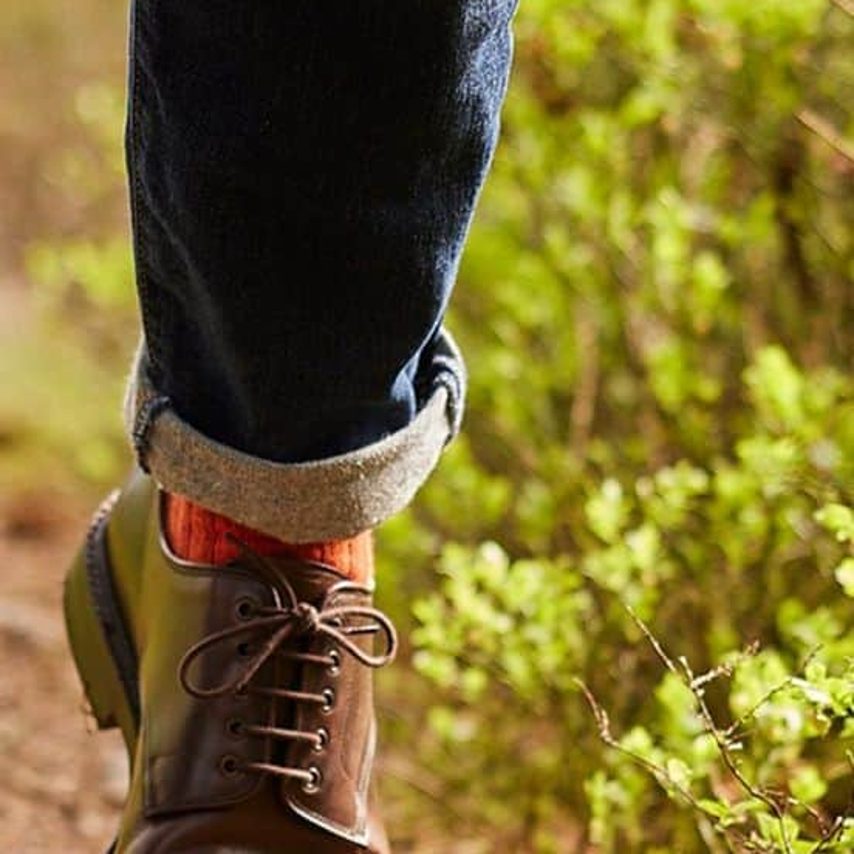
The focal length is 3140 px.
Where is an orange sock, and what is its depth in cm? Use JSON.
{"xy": [232, 537], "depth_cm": 119.3}
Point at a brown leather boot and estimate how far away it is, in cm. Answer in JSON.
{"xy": [235, 814], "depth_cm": 116.6}
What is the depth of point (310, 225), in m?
1.112
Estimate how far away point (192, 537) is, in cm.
121.3
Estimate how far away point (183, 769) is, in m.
1.177
